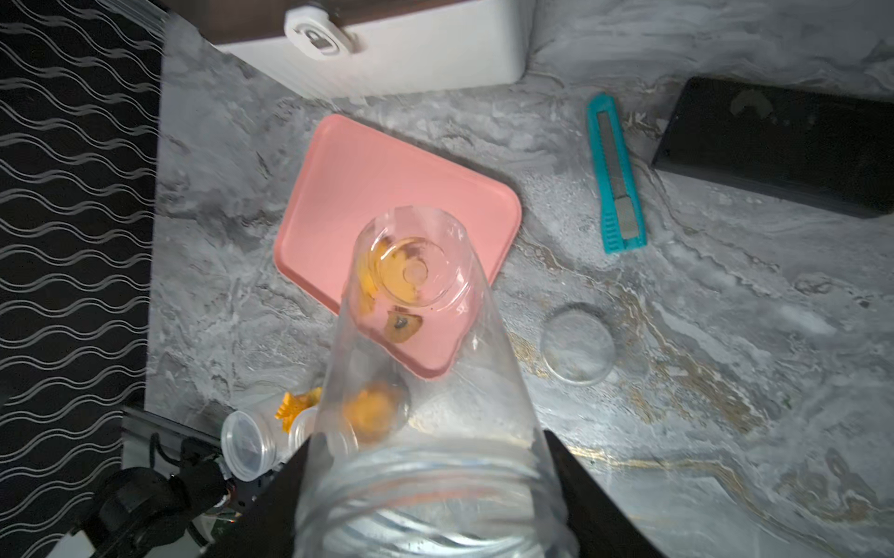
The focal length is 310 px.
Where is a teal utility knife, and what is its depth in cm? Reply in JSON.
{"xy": [617, 179], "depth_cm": 29.0}
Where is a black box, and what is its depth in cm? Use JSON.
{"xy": [773, 145], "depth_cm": 23.7}
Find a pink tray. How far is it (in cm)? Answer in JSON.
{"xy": [388, 173], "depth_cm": 39.4}
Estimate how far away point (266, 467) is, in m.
0.315
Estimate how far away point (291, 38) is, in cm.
27.9
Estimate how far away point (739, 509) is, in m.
0.255
